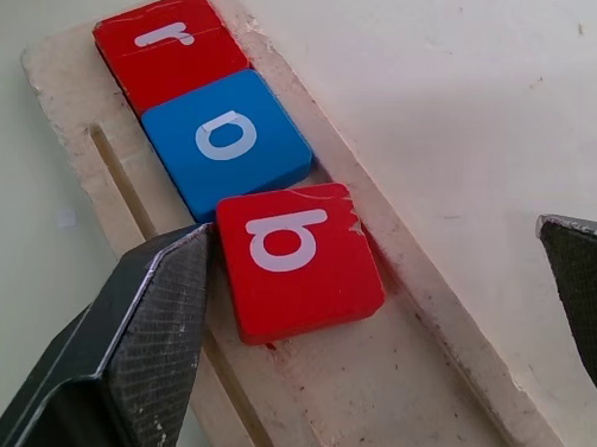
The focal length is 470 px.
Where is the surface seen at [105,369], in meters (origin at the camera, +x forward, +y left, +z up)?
(0.057, 0.023, -0.017)

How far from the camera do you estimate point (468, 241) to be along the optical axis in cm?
11.4

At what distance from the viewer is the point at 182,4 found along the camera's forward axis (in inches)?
4.98

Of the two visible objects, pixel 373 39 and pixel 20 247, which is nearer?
pixel 20 247

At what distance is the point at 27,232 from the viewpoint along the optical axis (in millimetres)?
109

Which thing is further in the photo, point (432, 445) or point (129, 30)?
point (129, 30)

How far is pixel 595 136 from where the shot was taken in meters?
0.128

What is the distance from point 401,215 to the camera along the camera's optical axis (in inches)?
4.56

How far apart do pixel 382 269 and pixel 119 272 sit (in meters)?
0.059

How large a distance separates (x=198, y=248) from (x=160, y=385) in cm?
3.0

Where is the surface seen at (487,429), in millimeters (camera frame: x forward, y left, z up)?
(96, -39, -43)

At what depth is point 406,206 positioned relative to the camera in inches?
4.59

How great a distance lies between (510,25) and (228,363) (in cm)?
13.2

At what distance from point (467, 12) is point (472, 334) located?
0.339 feet

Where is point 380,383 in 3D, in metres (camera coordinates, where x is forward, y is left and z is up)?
(0.100, -0.017, -0.034)

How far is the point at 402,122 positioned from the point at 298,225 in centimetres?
4.7

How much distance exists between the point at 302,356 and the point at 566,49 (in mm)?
125

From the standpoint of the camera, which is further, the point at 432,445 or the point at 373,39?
the point at 373,39

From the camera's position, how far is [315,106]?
12.0 cm

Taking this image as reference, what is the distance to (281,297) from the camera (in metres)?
0.095

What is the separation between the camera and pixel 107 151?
0.374ft
